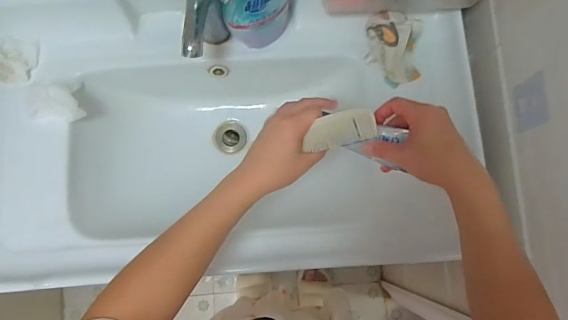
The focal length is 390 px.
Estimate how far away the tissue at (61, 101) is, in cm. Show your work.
Edge pixels: (30, 105), (86, 112)
Real size ≈ 9.1 cm
Apparent size = √((86 - 30)² + (112 - 105)²) = 56 px
Distance from the camera = focal length · real size / apparent size = 390 · 9.1 / 56 = 63.4 cm
